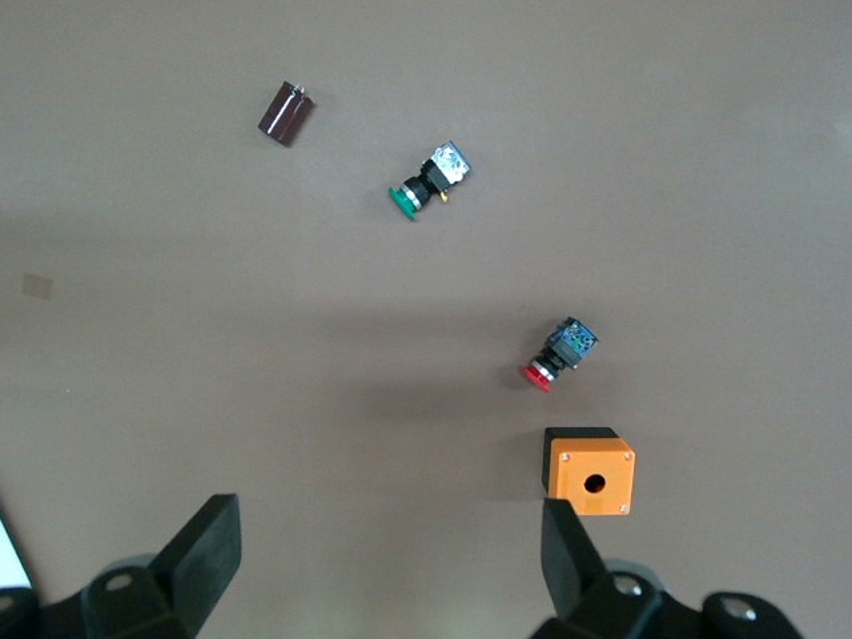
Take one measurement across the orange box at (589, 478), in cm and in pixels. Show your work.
Physical size: about 9.0 cm
Endpoints: (589, 427), (589, 514)
Apparent size = 514 - 427 = 87 px
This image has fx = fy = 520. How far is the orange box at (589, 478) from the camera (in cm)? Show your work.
Distance = focal length * physical size / apparent size = 520 * 9.0 / 87 = 53.8 cm
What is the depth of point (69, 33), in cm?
48.9
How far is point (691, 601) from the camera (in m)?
0.622
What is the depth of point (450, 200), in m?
0.525
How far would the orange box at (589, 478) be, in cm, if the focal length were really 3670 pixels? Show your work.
Distance = focal length * physical size / apparent size = 3670 * 9.0 / 87 = 379.7 cm
